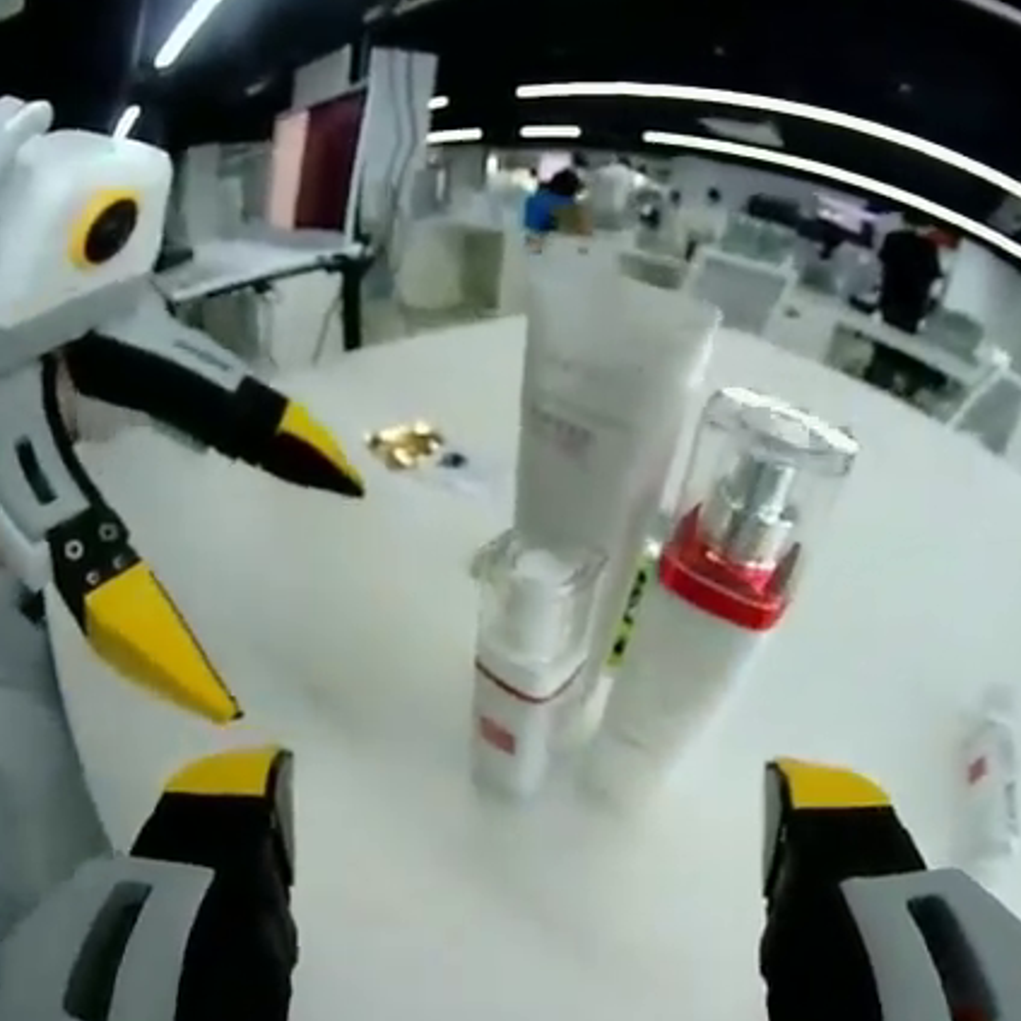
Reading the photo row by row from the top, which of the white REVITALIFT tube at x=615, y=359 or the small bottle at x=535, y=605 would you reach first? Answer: the white REVITALIFT tube
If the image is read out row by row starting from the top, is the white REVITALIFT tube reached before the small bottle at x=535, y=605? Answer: yes
